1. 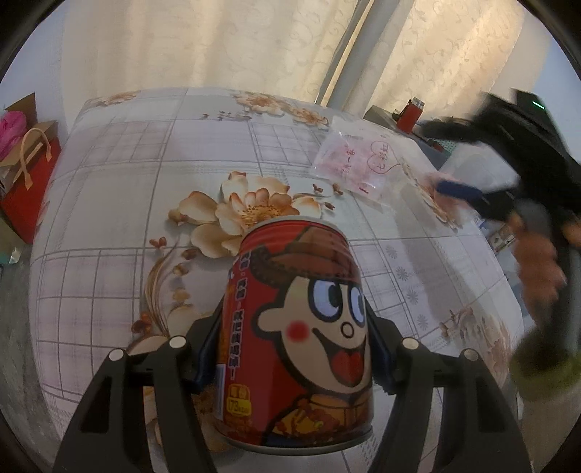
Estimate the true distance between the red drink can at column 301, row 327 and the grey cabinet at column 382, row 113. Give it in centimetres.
121.2 cm
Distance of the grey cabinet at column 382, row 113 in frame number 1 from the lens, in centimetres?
93.9 cm
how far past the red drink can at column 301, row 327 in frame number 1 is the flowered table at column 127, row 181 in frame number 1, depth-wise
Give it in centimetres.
8.7 cm
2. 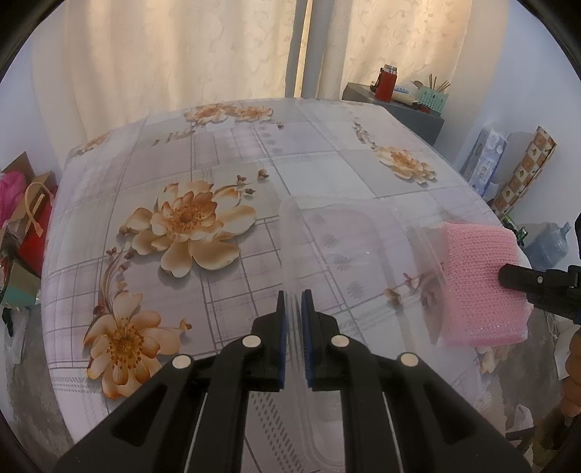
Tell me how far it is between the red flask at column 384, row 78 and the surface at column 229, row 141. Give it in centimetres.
88.5 cm
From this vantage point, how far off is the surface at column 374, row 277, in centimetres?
16.8 cm
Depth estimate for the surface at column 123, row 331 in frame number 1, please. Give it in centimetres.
9.2 cm
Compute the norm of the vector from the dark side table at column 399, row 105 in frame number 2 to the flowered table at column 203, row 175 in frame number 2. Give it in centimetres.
98.1 cm
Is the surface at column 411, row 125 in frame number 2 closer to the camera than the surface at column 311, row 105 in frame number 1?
no
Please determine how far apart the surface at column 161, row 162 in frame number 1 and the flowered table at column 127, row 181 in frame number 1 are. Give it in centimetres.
4.0 cm
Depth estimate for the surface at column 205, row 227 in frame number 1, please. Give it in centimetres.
15.3 cm
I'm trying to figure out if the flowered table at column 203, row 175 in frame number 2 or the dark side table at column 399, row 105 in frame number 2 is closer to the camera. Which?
the flowered table
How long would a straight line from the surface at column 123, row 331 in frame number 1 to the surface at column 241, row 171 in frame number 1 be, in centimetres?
16.8 cm
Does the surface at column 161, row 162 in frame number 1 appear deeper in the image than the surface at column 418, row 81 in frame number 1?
no
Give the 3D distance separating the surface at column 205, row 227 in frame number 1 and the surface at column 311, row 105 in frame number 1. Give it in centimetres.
36.3 cm
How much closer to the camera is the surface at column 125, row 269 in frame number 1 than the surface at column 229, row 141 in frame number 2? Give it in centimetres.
15.6 cm
